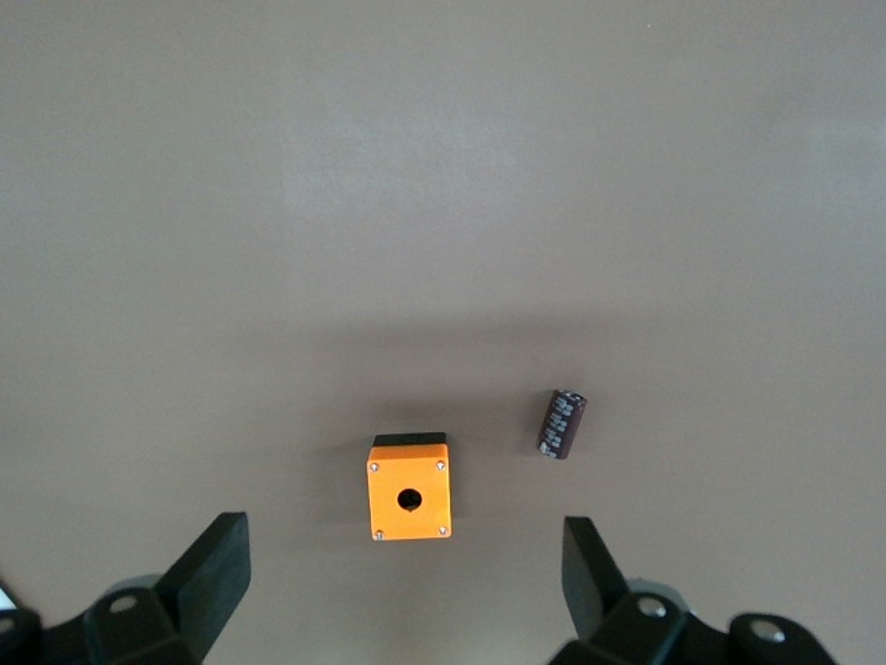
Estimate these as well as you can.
Say whether the arm needs to shift left or right to align with the small black cylinder @ column 561, row 421.
right
How far is it, along the gripper's heading, from the fingertips to the small black cylinder @ column 561, row 421?
approximately 337 millimetres
